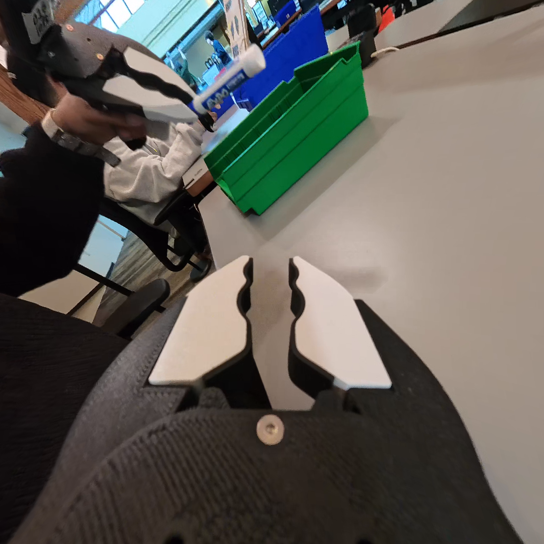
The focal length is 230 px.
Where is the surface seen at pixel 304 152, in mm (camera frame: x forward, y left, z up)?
(392, -56, 205)

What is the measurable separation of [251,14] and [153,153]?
215.47 inches

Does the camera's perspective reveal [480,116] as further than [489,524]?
Yes

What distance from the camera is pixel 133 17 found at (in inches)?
176.68

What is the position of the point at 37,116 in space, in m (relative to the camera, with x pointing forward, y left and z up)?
(1.320, 1.356, 0.899)

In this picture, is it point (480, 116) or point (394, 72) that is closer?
point (480, 116)

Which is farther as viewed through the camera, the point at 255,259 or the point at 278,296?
the point at 255,259

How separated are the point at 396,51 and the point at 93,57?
1.940 ft

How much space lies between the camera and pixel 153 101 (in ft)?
0.813

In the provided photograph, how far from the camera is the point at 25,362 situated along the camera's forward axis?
0.219 metres

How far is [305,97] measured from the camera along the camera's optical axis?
1.121ft

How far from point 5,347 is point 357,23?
86.2 cm

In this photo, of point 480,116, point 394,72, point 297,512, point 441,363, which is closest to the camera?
point 297,512

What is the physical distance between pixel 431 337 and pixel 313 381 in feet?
0.465

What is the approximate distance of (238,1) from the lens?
2.802 feet

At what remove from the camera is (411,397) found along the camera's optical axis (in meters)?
0.061

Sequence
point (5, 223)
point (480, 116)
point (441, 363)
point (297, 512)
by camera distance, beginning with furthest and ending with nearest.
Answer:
point (5, 223) → point (480, 116) → point (441, 363) → point (297, 512)

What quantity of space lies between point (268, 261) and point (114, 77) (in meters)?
0.265

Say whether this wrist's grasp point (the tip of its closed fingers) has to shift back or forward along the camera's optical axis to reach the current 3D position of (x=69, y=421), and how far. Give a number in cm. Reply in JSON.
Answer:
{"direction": "forward", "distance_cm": 5.8}

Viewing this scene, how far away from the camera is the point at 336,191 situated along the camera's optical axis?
0.336 m

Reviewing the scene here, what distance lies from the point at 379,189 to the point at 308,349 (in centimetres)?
27.6

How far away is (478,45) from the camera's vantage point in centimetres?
33.9

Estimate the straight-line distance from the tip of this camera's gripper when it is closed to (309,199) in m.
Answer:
0.253

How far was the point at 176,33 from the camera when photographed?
185.35 inches

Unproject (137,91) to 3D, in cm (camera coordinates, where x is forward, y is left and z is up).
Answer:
(24.6, 14.5, 19.4)

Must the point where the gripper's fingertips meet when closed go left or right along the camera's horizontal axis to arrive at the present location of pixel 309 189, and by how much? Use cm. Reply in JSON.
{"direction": "right", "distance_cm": 6.2}

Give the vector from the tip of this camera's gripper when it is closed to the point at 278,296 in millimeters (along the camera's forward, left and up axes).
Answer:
(134, -9, -37)
